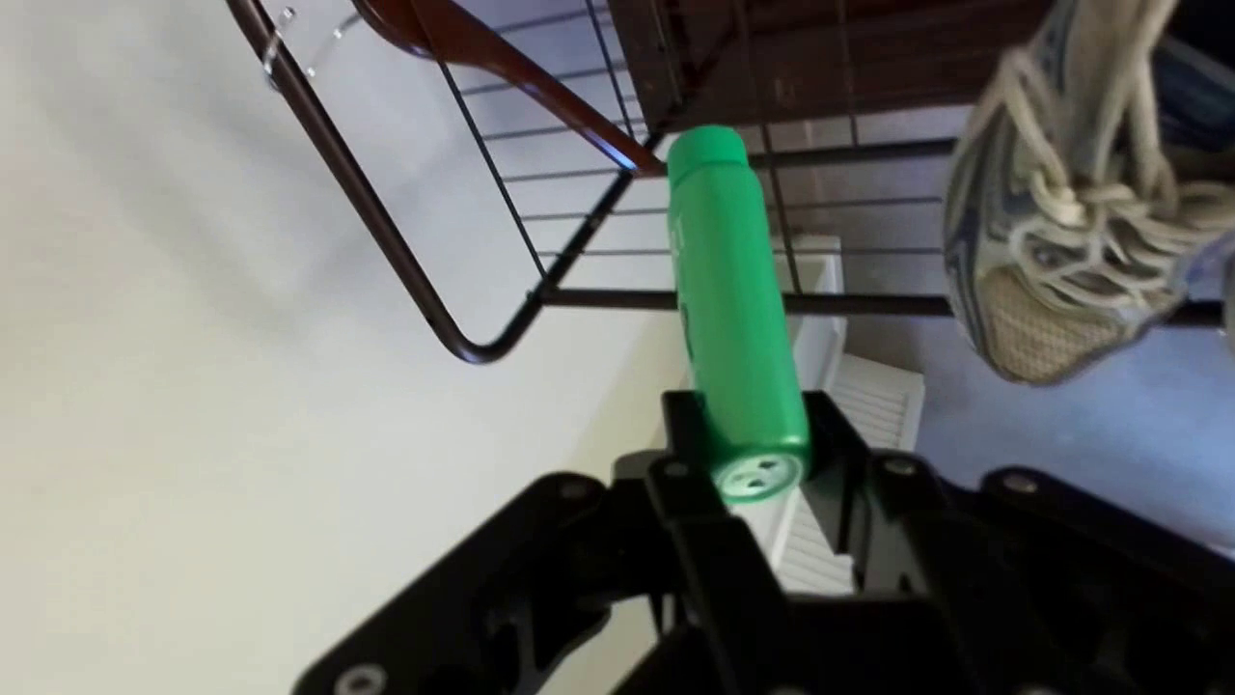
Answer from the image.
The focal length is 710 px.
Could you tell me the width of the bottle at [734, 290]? Approx. 23 mm.
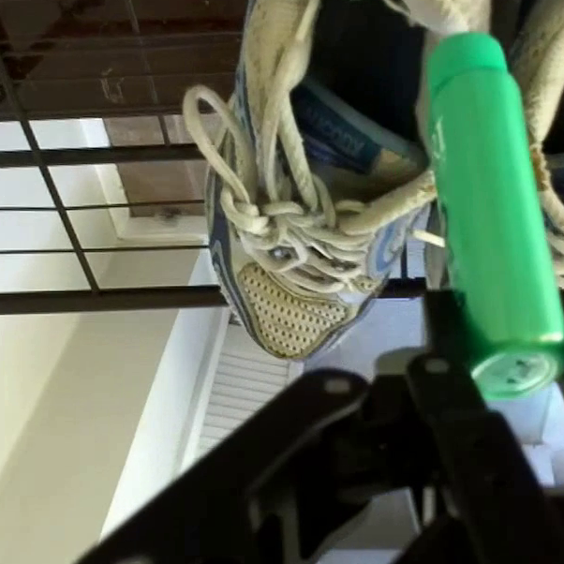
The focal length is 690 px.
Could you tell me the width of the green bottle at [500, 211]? Approx. 23 mm.
